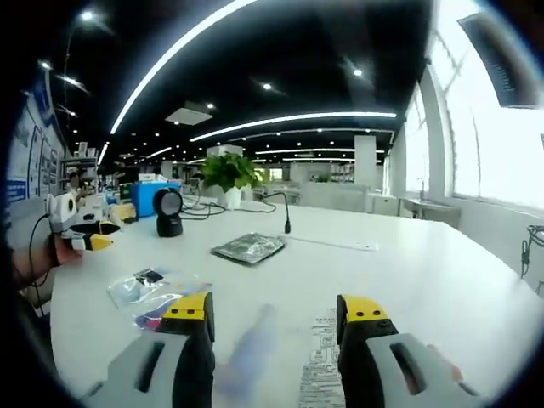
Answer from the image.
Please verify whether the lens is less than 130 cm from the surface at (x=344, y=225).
yes
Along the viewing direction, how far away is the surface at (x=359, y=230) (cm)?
56.8
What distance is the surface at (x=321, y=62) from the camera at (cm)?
202.0
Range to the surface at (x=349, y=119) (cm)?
400.3
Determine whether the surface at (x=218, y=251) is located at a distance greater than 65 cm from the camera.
no
